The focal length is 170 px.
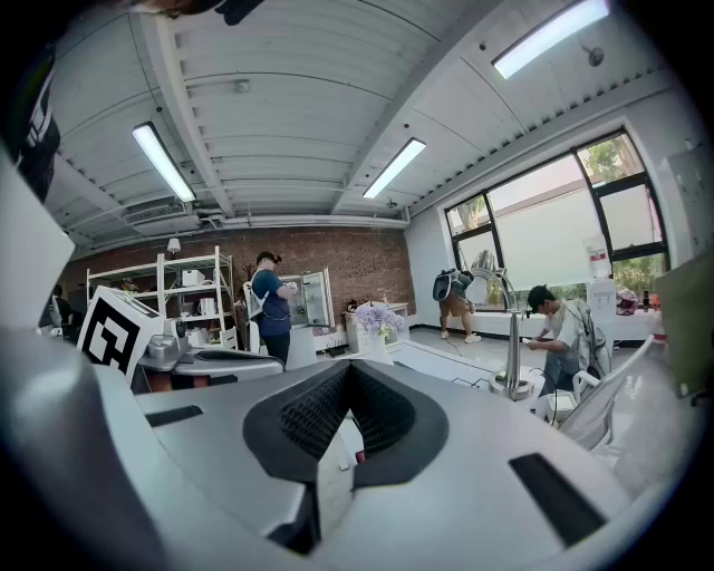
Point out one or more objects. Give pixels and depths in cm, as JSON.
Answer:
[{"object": "flower", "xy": [377, 320], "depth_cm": 52.5}]

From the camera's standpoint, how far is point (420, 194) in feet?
10.294

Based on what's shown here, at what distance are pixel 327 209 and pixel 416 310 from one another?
122.94 inches

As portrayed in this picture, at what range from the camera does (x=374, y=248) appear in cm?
374.1

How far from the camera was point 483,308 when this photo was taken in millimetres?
2729

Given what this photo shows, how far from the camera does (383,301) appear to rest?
11.984ft

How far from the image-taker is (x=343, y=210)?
3515 millimetres

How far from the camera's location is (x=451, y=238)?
10.466 ft

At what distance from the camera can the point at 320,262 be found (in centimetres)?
329.2

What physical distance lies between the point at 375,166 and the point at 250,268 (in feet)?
8.260

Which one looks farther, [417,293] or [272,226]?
[417,293]

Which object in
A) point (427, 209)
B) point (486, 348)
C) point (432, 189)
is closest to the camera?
point (486, 348)

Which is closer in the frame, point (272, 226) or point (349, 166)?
point (349, 166)

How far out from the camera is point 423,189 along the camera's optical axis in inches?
115.66

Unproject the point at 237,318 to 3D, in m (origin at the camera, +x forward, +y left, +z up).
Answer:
(2.563, 2.066, -0.657)

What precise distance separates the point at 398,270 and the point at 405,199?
1.607m

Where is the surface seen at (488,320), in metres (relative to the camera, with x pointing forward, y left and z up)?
(2.353, -2.207, -0.664)

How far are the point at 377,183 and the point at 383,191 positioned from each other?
94.7 centimetres
